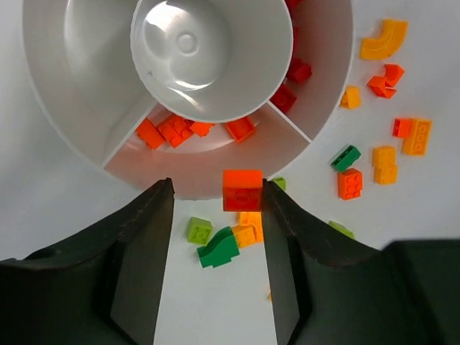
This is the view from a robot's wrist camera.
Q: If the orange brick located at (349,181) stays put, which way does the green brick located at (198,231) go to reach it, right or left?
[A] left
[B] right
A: B
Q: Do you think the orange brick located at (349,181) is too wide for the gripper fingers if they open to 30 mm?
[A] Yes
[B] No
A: B
